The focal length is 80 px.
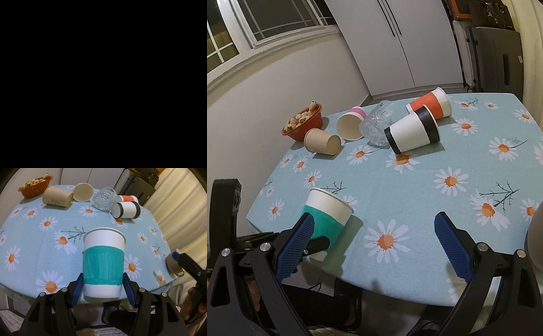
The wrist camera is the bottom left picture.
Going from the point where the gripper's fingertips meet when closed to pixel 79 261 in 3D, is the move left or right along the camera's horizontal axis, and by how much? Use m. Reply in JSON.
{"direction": "left", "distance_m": 0.049}

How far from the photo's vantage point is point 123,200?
0.261 metres

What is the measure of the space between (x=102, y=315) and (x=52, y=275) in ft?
1.704

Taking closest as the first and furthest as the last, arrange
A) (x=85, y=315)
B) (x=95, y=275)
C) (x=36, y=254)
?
1. (x=95, y=275)
2. (x=36, y=254)
3. (x=85, y=315)

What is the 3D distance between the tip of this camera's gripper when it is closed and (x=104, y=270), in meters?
0.041

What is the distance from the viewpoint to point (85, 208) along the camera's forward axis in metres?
0.227

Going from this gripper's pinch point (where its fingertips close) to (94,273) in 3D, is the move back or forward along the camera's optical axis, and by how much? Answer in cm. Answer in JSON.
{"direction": "back", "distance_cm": 3.8}

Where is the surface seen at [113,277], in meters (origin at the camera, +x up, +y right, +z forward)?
(-0.028, 0.012, 0.094)

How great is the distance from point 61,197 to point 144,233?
1.047 feet

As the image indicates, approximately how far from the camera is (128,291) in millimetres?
85

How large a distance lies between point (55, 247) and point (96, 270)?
0.363 ft

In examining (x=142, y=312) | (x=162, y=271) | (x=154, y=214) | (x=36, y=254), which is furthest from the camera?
(x=154, y=214)

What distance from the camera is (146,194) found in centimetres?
78.9

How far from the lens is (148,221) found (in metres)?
0.364

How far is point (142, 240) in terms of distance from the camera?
25.7 cm

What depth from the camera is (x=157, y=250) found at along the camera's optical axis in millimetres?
272

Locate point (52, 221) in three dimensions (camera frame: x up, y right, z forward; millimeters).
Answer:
(87, -134, 166)

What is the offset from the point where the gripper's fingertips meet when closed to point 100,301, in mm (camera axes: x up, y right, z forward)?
(-53, -6, 1)

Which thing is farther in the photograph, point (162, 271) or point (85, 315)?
point (85, 315)

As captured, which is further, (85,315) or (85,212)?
(85,315)

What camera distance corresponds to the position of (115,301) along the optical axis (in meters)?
0.470

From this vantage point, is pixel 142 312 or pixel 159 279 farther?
pixel 159 279

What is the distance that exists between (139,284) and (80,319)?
1.630ft

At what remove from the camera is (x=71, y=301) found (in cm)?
6.4

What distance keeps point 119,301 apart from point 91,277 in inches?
20.36

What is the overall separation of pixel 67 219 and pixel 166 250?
440mm

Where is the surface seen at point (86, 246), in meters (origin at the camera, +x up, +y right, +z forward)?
(0.012, -0.024, 0.110)
